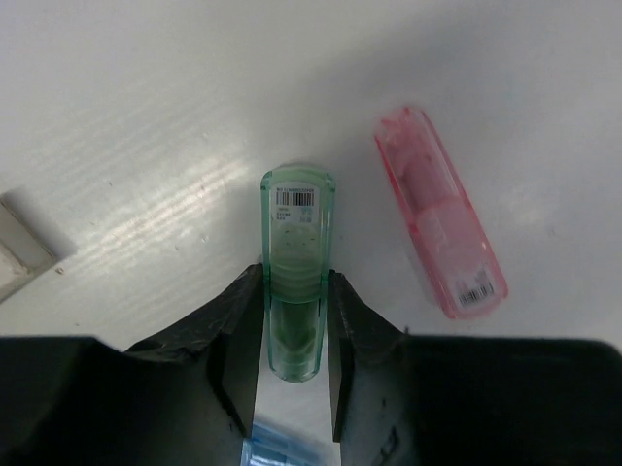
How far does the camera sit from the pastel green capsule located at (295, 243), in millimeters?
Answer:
138mm
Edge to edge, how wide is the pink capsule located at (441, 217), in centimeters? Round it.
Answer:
3cm
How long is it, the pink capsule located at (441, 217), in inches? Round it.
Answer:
3in
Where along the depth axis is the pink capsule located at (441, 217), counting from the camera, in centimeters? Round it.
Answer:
14cm
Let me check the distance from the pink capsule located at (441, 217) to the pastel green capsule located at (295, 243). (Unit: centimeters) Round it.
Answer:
6cm
